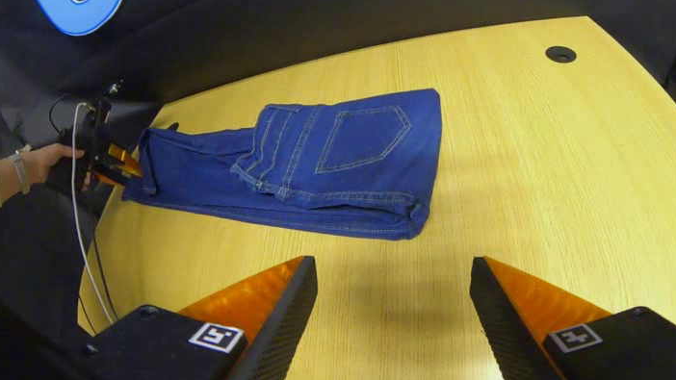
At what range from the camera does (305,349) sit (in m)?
0.292

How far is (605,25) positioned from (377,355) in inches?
30.35

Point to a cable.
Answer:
(79, 235)

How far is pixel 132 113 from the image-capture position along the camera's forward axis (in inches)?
29.52

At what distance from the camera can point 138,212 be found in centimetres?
54.2

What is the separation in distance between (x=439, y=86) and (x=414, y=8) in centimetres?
18.2

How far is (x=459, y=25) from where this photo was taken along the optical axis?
466 mm

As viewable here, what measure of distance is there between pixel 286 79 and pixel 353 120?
28.4cm

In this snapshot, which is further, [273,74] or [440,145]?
[273,74]

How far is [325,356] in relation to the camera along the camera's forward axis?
279mm

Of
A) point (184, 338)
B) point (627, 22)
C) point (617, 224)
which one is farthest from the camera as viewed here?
point (627, 22)

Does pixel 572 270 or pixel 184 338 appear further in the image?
pixel 572 270

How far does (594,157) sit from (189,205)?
0.588 m

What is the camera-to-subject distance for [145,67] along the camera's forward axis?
22.76 inches

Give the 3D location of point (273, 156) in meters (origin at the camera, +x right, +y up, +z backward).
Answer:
(-0.089, 0.050, -0.412)

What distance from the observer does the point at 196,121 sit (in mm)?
646

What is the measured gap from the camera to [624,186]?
9.10 inches

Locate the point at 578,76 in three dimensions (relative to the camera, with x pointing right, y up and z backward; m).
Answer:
(0.357, 0.178, -0.325)
